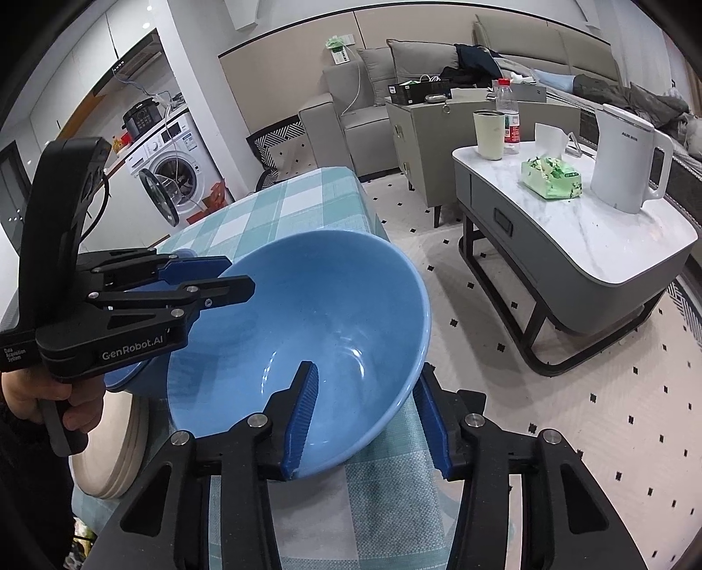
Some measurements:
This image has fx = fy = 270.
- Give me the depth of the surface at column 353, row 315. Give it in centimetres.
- 19.5 centimetres
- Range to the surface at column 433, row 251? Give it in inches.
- 36.8 inches
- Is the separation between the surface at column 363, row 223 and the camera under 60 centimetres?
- Yes
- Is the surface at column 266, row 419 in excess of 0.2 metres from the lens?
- No
